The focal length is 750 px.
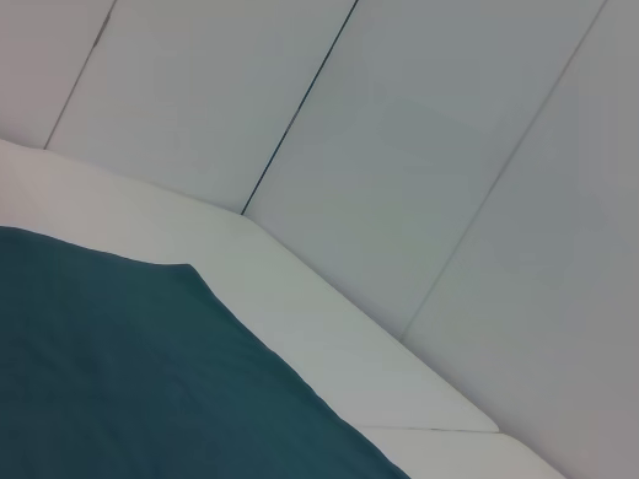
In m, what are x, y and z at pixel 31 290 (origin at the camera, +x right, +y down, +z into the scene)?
(-0.220, 0.039, 0.574)

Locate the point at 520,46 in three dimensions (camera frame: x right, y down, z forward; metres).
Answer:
(0.270, -0.261, 1.015)

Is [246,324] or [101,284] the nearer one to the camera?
[101,284]

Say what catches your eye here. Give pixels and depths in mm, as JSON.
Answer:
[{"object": "pale panelled wall", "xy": [445, 123], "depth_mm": 1067}]

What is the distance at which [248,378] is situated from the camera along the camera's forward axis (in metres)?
0.639

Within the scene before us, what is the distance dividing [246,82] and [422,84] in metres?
0.263

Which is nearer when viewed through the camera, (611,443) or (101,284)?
(101,284)

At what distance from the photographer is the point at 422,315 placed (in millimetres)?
1042

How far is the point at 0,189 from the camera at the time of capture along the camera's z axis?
2.471 feet

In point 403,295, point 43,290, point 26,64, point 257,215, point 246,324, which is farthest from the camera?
point 257,215

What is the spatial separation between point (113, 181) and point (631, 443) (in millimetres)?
717

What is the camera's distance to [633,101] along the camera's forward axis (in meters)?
0.912

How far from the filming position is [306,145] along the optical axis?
3.986 feet

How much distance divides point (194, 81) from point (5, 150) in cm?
29.6

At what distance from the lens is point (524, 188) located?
3.219 feet

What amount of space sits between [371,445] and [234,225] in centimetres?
58.2

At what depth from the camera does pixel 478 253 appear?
3.296ft

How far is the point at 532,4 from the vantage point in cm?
101.2
